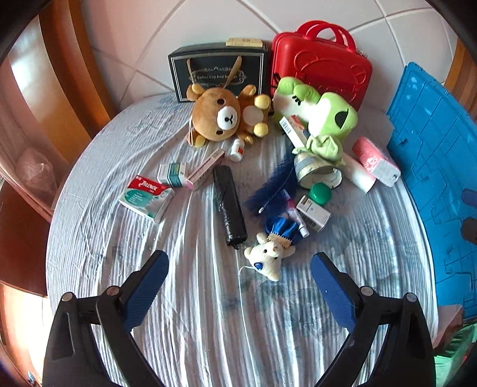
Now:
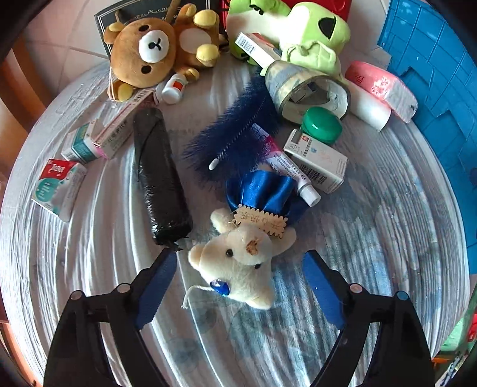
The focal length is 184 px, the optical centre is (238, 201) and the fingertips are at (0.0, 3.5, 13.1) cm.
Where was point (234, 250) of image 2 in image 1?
[267, 249]
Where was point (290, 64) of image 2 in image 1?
[309, 155]
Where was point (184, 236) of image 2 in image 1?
[241, 242]
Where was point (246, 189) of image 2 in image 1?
[275, 225]
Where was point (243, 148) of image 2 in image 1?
[276, 203]
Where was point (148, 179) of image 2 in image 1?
[227, 212]
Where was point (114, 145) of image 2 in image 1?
[198, 183]
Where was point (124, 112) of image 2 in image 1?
[206, 163]
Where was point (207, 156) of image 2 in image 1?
[257, 204]
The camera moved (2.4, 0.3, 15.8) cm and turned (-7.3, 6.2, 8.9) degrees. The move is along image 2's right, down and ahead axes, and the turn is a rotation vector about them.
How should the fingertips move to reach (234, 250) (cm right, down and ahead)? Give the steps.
Match in image 1: (267, 249)
Lens distortion: too large to triangulate
Depth ≈ 10.3 cm
Right of the camera = (x - centre x) × depth / focal length = (234 - 238) × 10.3 / 184 = -0.2 cm
Down from the camera = (y - centre y) × depth / focal length = (250 - 201) × 10.3 / 184 = 2.7 cm
Offset = (right, down, depth) - fingertips = (-0.2, 2.7, 10.3) - (0.0, 3.5, 13.1) = (-0.2, -0.8, -2.8) cm
Would the fingertips close on that exact spot? maybe
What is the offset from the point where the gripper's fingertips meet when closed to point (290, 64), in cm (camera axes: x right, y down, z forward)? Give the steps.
Match in image 1: (309, 155)
Lens distortion: too large to triangulate
Depth ≈ 14.3 cm
Right of the camera ≈ 5.3 cm
Down from the camera ≈ -14.0 cm
Offset = (right, down, depth) - fingertips = (5.3, -14.0, 14.3) - (0.0, 3.5, 13.1) = (5.3, -17.5, 1.2) cm
Would the fingertips close on that exact spot? no
